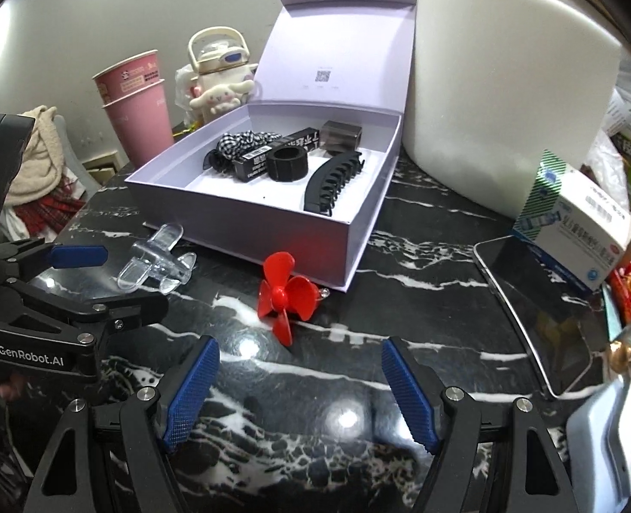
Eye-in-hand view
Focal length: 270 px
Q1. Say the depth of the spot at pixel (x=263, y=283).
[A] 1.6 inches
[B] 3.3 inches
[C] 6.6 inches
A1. C

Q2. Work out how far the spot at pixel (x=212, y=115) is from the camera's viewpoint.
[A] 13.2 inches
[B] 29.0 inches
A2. A

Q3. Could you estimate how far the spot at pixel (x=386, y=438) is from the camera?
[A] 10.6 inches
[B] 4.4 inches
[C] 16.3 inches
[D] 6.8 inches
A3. B

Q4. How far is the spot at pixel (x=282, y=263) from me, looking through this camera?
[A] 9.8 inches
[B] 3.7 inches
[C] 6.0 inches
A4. C

